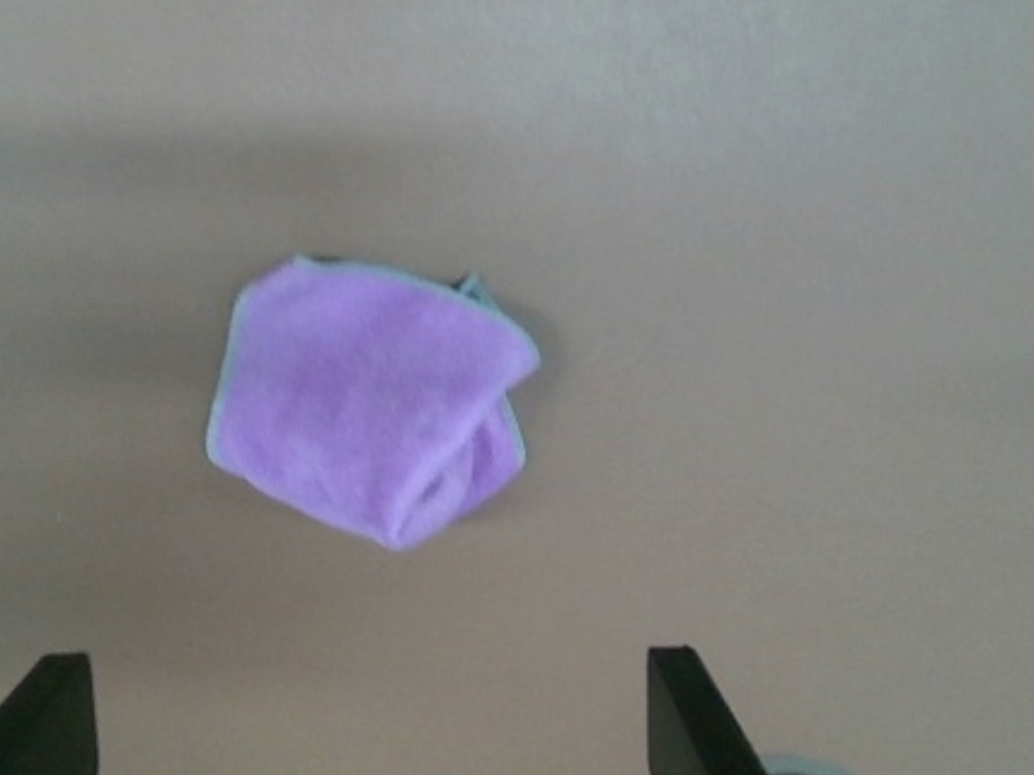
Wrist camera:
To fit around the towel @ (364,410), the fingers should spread 0.159m.
